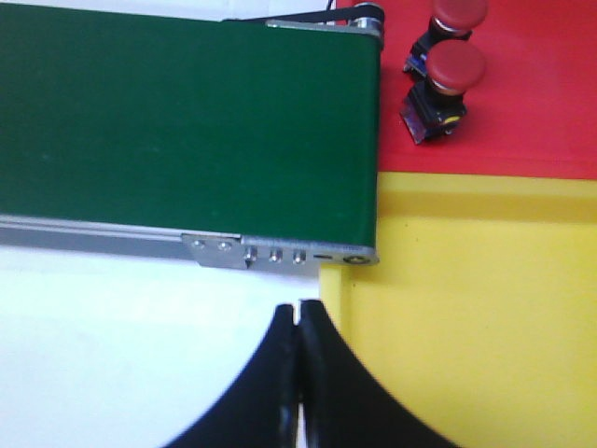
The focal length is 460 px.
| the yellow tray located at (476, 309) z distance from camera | 316 mm |
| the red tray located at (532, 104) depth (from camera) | 374 mm |
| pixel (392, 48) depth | 388 mm |
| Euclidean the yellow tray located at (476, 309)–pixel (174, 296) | 206 mm |
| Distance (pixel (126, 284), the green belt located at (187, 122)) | 122 mm |
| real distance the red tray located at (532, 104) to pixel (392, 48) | 122 mm |
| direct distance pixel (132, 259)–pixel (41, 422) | 113 mm |
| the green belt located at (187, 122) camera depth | 281 mm |
